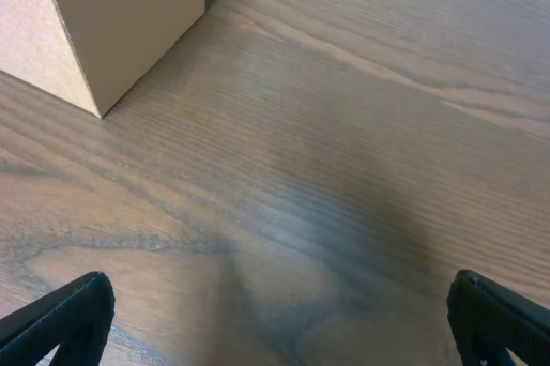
[request] Report the distance the cardboard box located at (74, 34) lies ahead of the fingertips along the gripper's heading. Report lengths in centimeters. Tell me briefly.
[reply] About 11.3 cm.
[request] What translation, sideways and vertical only, points the jaws at the cardboard box located at (74, 34) (centimeters)? Tell me briefly.
[reply] 10.2 cm to the left and 6.2 cm up.
